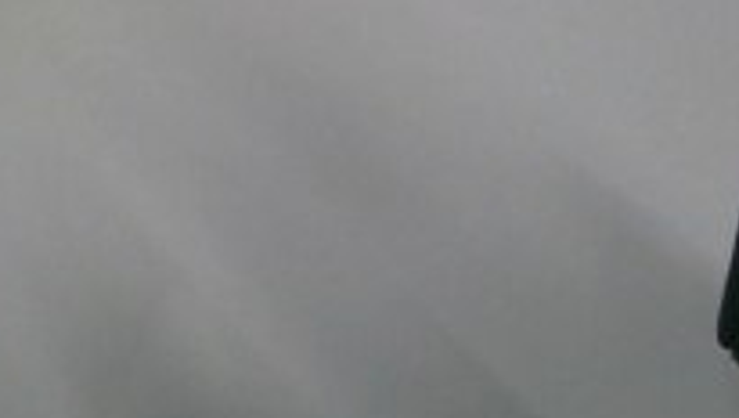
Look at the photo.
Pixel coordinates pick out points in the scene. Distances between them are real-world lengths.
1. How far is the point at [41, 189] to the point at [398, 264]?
7.1 centimeters
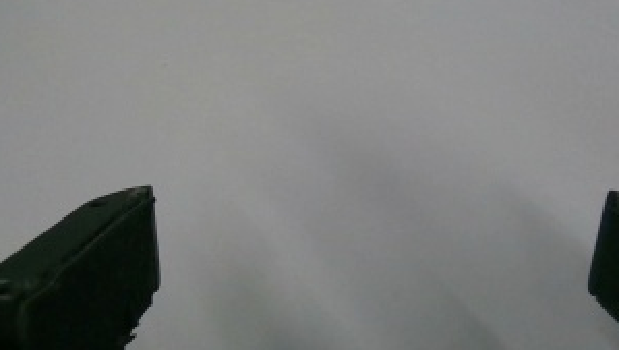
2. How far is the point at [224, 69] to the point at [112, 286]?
13.3 centimeters
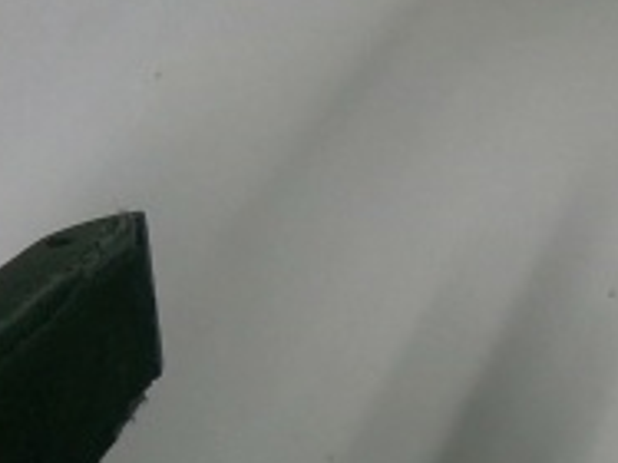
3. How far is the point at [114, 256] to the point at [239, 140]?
10.2 centimeters
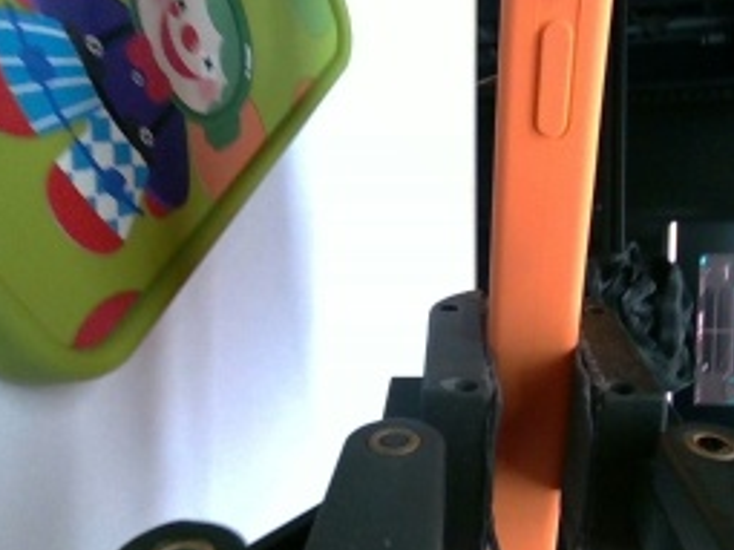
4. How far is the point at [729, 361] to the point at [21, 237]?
133.3 centimeters
